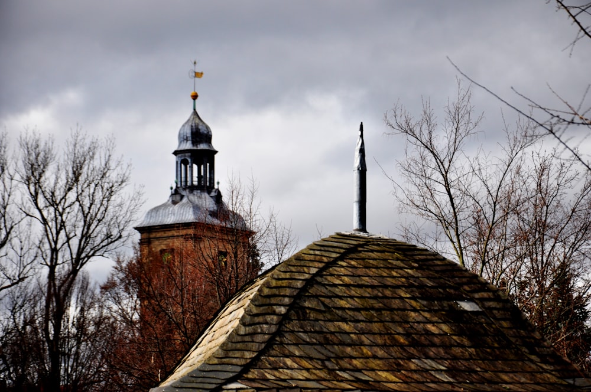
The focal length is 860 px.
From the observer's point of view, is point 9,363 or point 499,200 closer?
point 499,200

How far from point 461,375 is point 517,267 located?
11.0 meters

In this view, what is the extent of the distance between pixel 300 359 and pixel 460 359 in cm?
184

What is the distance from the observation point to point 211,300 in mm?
28312

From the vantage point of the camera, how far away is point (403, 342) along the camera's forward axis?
950 centimetres

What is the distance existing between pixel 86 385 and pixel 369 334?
61.3 feet

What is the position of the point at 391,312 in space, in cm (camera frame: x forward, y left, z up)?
(987, -110, -134)

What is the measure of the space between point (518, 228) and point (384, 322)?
12167 millimetres

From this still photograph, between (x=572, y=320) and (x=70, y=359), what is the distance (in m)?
15.1

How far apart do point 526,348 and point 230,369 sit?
3.54 meters

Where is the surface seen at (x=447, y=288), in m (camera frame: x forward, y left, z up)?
(10.49, -1.86, -1.14)

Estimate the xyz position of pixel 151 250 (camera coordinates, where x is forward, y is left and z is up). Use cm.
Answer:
(6012, 1012, -379)

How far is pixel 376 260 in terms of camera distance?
1073 cm

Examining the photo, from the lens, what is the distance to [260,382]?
27.9ft

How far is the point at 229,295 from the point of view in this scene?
78.0 ft

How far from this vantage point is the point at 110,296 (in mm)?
38500

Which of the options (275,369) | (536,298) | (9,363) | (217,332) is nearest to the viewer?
(275,369)

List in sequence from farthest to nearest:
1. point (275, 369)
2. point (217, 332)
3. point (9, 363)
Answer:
point (9, 363) → point (217, 332) → point (275, 369)

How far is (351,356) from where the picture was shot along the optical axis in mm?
9148

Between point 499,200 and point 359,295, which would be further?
point 499,200

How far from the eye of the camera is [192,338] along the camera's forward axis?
75.9ft

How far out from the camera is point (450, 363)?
30.6ft

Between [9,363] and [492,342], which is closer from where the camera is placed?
[492,342]
